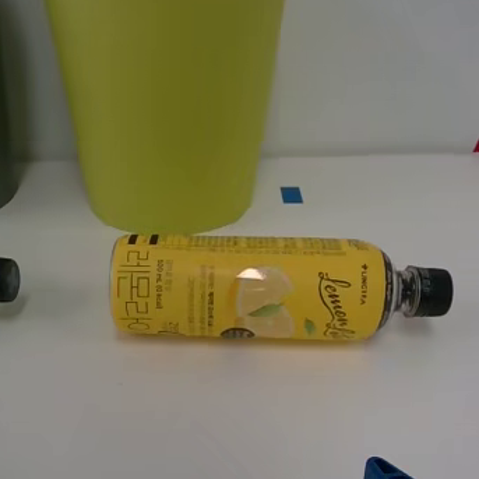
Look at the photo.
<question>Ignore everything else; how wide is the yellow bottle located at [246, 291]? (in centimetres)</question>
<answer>It measures about 6.4 centimetres.</answer>
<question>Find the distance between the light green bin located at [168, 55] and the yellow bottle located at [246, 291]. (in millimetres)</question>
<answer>approx 182 millimetres</answer>
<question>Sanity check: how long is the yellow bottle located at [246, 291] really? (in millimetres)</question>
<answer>It measures roughly 207 millimetres.</answer>
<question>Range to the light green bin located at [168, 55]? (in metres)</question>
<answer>That's 0.378 metres.</answer>
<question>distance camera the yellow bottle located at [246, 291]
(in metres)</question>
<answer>The camera is 0.322 metres from the yellow bottle located at [246, 291].</answer>
